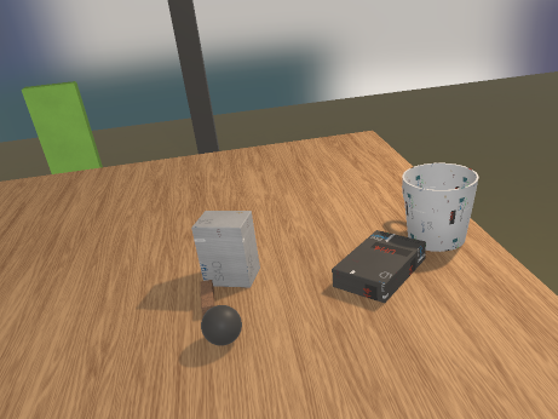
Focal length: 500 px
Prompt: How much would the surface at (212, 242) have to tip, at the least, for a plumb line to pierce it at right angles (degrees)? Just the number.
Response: 90

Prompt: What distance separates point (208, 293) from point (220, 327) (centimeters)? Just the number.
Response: 9.7

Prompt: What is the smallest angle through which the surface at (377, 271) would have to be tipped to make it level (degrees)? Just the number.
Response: 0

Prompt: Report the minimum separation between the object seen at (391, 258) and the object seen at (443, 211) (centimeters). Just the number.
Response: 2.0

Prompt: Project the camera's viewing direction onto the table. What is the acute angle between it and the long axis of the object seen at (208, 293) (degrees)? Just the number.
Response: 6

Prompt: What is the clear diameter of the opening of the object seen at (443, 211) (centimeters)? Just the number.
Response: 9.2

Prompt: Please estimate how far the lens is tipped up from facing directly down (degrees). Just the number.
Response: 65

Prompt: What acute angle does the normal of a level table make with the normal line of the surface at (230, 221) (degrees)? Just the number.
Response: 0

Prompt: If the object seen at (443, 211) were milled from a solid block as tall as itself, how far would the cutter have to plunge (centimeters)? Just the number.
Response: 8.6

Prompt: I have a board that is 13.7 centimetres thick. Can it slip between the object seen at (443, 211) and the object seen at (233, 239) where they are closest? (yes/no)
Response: yes

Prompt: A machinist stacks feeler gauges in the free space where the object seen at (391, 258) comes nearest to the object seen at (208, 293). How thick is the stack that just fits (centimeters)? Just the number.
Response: 14.4

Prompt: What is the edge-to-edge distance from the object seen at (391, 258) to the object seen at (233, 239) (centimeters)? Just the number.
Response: 10.3

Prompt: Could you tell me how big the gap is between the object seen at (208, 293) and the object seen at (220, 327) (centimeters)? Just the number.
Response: 3.0

